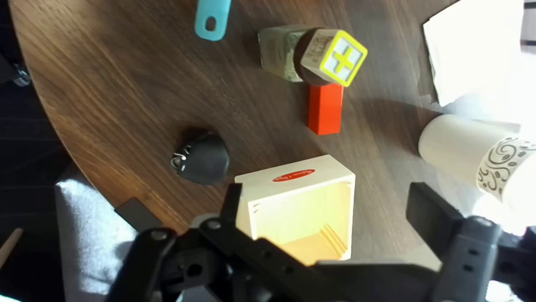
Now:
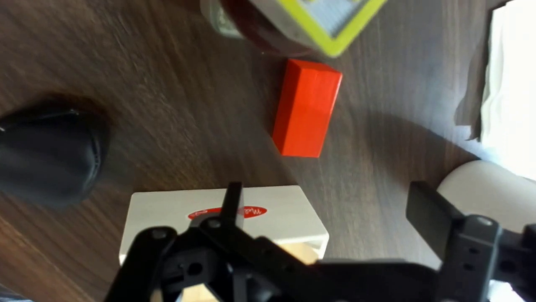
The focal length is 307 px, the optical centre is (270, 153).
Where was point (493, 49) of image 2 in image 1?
[429, 45]
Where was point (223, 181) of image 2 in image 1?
[283, 160]
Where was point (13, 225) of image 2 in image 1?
[172, 208]
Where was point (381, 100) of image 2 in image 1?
[368, 91]
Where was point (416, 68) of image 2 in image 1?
[385, 68]
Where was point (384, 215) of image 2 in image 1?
[388, 165]
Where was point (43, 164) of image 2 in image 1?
[208, 160]
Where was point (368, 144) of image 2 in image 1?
[366, 120]
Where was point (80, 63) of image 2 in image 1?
[205, 108]
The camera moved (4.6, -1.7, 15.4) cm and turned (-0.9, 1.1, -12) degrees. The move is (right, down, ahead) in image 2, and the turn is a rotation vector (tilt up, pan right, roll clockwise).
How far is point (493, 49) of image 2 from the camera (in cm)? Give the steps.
Same point in image 1: (429, 45)
Lens distortion: small
Corrected for the turn = (429, 45) rotated by (0.9, -1.1, 12) degrees = (442, 75)
Shift in x = 442 - 493 = -51 px
Pixels from centre = 442 - 270 = 172 px
Depth = (focal length * move right - pixels from centre * move ahead) / shift = (307 * 4.6 - 172 * 15.4) / (-51) = (1412.2 - 2648.8) / (-51) = -1236.6 / (-51) = 24.2 cm
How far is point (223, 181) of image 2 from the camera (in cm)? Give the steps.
Same point in image 1: (283, 160)
Lens distortion: small
Corrected for the turn = (283, 160) rotated by (0.9, -1.1, 12) degrees = (276, 157)
Shift in x = 276 - 223 = 53 px
Pixels from centre = 276 - 270 = 6 px
Depth = (focal length * move right - pixels from centre * move ahead) / shift = (307 * 4.6 - 6 * 15.4) / 53 = (1412.2 - 92.4) / 53 = 1319.8 / 53 = 24.9 cm
